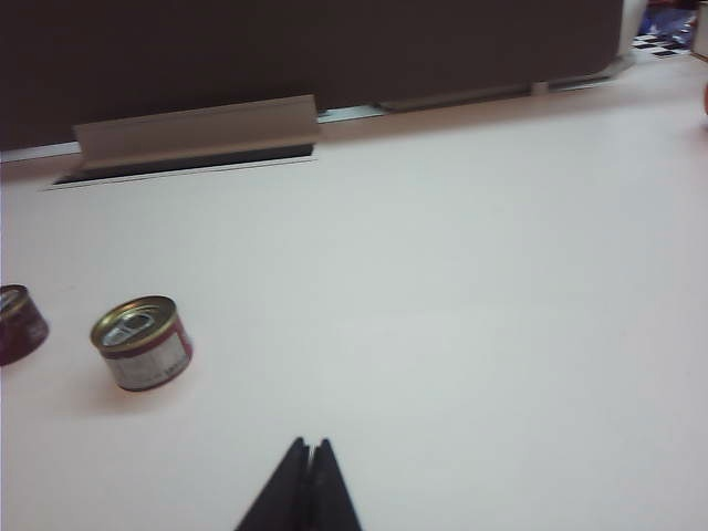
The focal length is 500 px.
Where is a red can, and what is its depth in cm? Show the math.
Location: (20, 321)
Edge pixels: (24, 287), (24, 356)
Apparent size = 356 - 287 = 69 px
Real size ≈ 5.2 cm
Depth = focal length · real size / apparent size = 500 · 5.2 / 69 = 37.7 cm
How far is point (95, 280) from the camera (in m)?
0.46
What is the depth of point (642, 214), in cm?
41.8
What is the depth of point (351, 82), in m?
0.72
